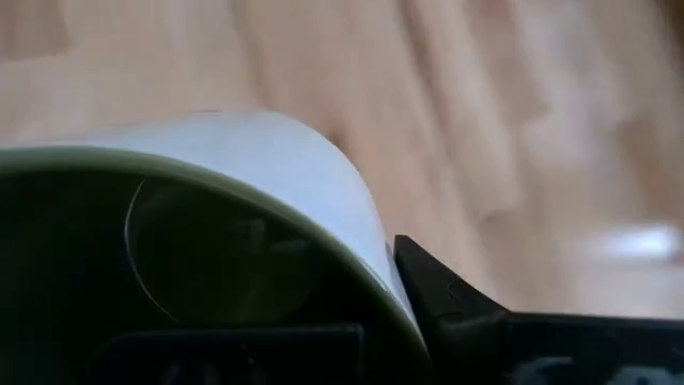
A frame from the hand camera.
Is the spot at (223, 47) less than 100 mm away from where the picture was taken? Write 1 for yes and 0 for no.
0
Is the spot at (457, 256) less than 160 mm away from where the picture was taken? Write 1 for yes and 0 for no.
0
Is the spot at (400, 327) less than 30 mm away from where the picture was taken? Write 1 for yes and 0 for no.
0
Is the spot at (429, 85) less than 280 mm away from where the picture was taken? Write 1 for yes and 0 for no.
1
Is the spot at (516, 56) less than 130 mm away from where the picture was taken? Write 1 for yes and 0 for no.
0
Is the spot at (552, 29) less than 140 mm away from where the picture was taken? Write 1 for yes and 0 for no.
0
